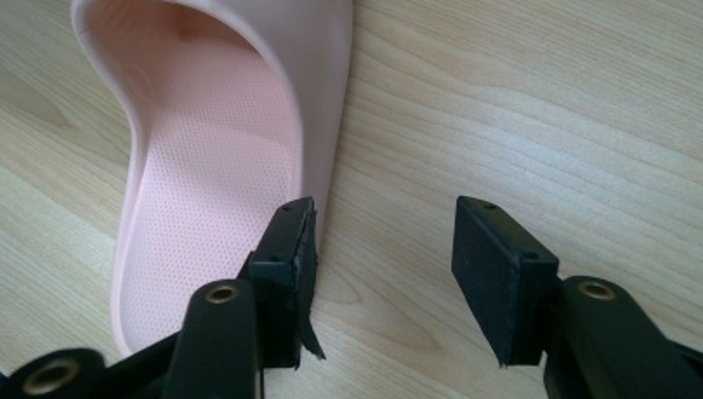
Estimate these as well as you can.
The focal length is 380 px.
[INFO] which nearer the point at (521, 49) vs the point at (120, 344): The point at (120, 344).
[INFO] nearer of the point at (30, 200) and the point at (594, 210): The point at (594, 210).
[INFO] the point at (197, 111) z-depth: 7 inches.
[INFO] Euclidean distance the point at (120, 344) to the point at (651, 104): 10 inches.
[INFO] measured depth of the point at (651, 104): 7 inches.
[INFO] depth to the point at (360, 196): 7 inches.
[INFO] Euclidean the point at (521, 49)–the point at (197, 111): 7 inches.
